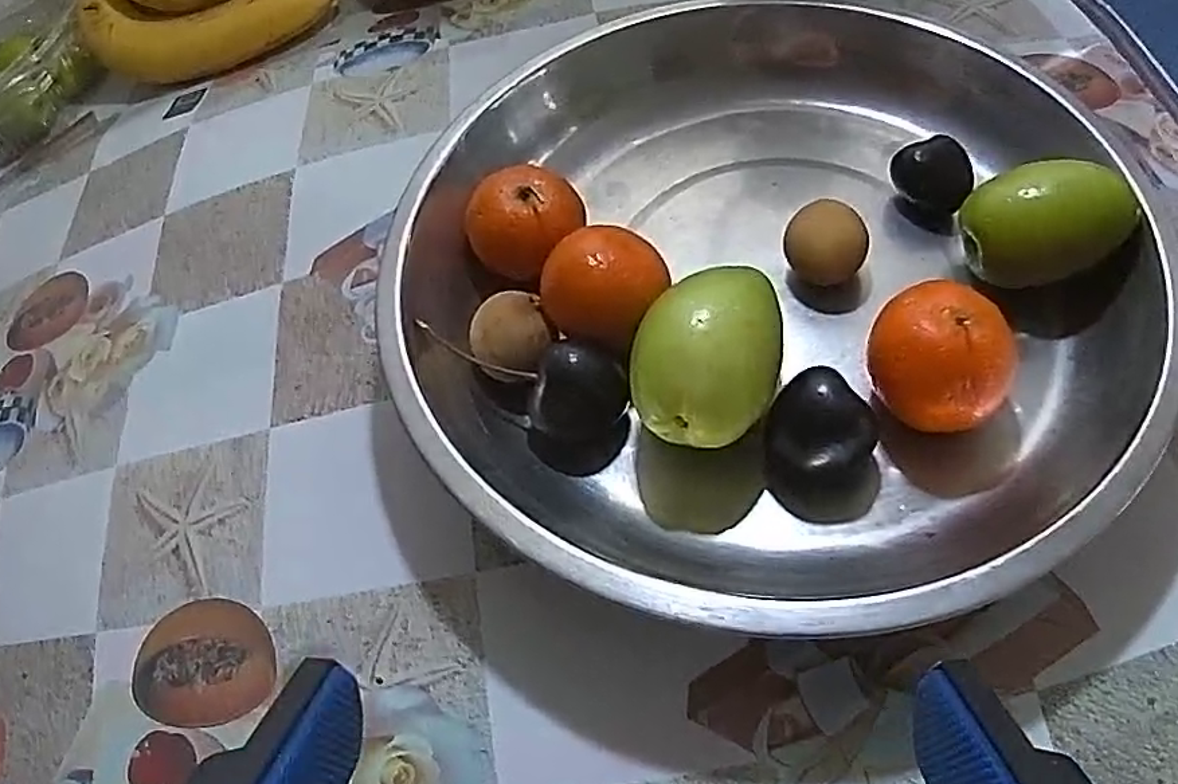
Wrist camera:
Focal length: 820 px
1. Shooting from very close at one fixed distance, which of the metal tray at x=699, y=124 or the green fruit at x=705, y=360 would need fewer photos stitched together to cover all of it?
The green fruit.
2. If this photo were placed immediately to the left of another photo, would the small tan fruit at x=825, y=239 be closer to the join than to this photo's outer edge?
Yes.
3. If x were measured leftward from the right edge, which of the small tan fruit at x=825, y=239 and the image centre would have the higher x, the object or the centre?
The centre.
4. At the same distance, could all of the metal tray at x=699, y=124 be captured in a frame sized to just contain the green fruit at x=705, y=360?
No.
